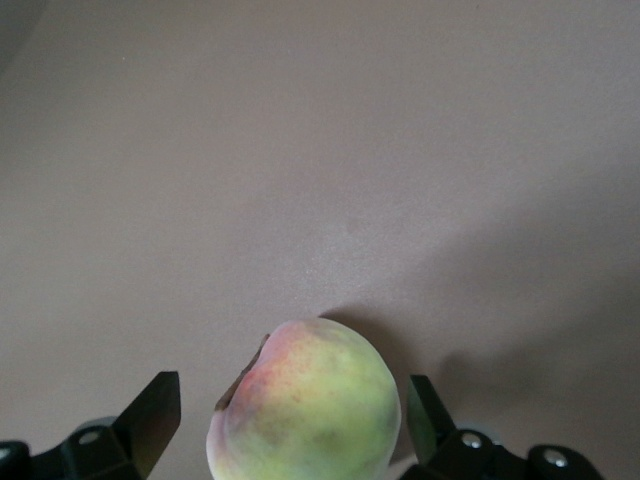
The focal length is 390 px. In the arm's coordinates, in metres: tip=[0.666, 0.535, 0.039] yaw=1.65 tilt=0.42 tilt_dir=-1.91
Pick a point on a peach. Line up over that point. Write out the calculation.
Peach: at (310, 412)
Where the gripper would land: (297, 382)
Error right in the picture ~ 0.017 m
Error up in the picture ~ -0.001 m
Picture right, in the arm's axes = (cos(yaw), sin(yaw)) = (cos(1.65), sin(1.65)) = (-0.079, 0.997)
Picture up, in the arm's axes = (-sin(yaw), cos(yaw)) = (-0.997, -0.079)
Move = error right * picture right + error up * picture up = 0.017 * (-0.079, 0.997) + (-0.001) * (-0.997, -0.079) = (0.000, 0.017) m
New position = tip + move = (0.666, 0.535) + (0.000, 0.017) = (0.666, 0.552) m
Length of the move = sqrt(0.000**2 + 0.017**2) = 0.017 m
Lined up before the move (within 0.02 m)? 0.017 < 0.02, so yes
